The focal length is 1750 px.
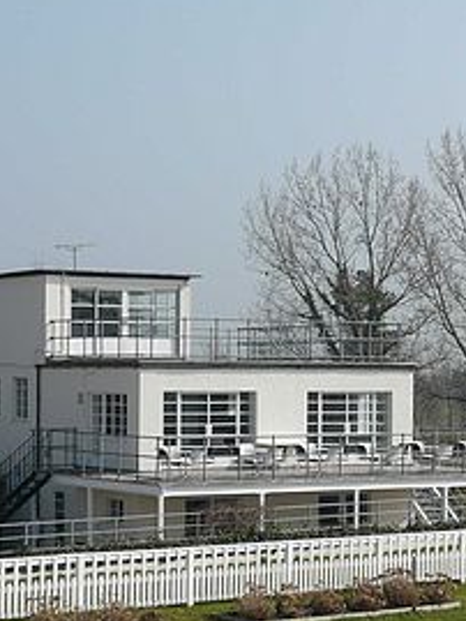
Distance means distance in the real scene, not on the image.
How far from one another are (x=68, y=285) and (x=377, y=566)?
20.7 metres

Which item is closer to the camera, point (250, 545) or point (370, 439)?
point (250, 545)

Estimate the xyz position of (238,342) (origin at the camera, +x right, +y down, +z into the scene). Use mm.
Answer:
(193, 1078, 58264)

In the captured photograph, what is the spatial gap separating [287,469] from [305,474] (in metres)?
0.57

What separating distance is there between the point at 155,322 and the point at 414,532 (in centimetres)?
1621

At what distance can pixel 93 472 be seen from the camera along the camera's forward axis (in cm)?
5317

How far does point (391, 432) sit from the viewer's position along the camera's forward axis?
191 feet

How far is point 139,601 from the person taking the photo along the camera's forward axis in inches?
1456

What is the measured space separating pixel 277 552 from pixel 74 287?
20.9m

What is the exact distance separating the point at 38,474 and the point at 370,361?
1149 centimetres

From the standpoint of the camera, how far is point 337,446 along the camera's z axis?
55623mm

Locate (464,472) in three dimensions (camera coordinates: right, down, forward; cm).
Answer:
(716, 499, 5371)

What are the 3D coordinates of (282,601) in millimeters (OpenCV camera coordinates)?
(1053, 6215, 37190)

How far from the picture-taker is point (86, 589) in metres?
36.0

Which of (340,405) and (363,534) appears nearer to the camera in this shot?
(363,534)

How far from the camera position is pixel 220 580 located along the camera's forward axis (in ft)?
127

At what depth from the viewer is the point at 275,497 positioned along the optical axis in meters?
53.7

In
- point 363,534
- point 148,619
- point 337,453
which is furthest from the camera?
point 337,453

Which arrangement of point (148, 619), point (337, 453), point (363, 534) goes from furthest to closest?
point (337, 453)
point (363, 534)
point (148, 619)

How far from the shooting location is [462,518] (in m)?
53.2

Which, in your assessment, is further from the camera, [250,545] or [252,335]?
[252,335]

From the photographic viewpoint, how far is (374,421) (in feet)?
191

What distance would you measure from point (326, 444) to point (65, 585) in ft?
73.2
